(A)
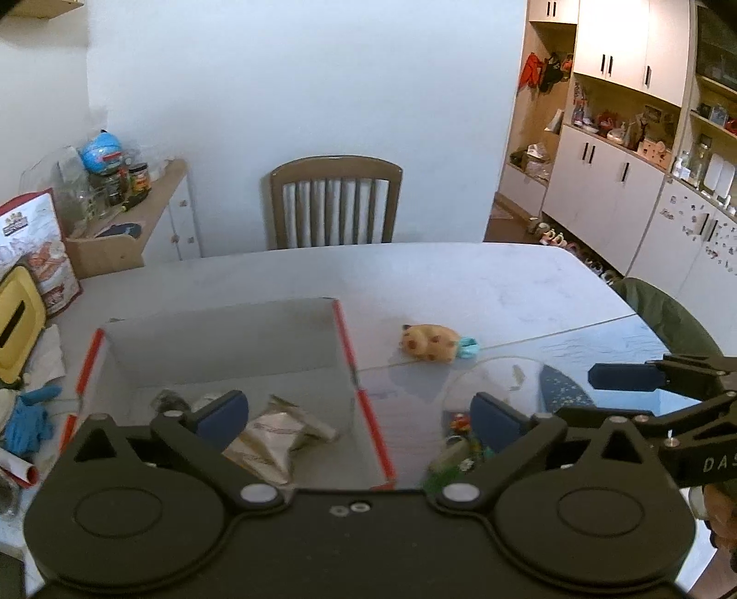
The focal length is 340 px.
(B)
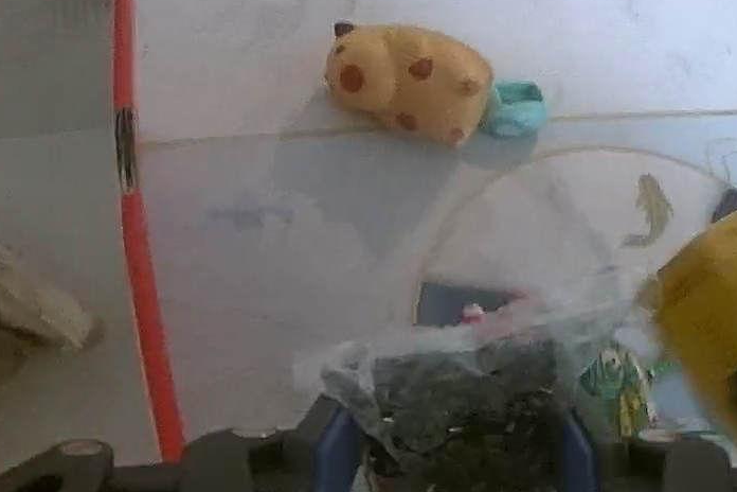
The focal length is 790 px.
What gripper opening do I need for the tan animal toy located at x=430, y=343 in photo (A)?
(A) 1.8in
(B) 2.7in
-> A
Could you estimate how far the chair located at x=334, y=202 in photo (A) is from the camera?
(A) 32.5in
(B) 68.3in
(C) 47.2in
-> C
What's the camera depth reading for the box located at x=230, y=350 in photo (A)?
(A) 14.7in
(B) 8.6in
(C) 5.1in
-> A
